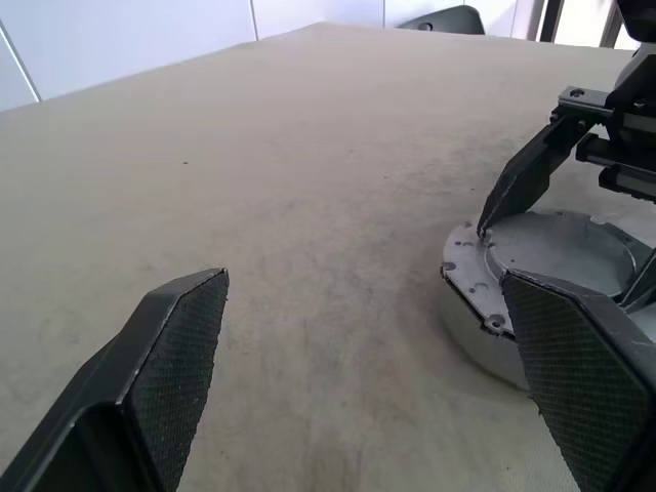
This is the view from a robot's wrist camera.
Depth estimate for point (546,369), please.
It's 83 mm away.
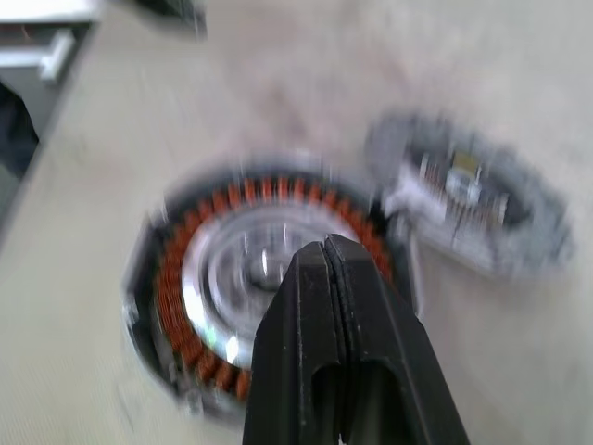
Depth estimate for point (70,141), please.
It's 188 mm away.
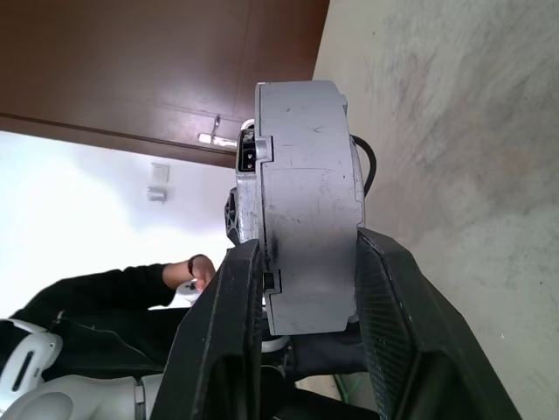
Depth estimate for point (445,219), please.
It's 233 mm away.
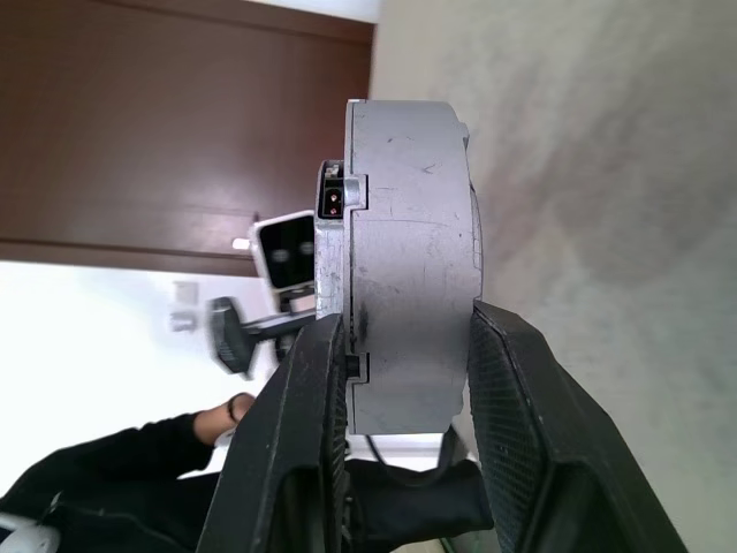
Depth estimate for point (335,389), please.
It's 73 mm away.
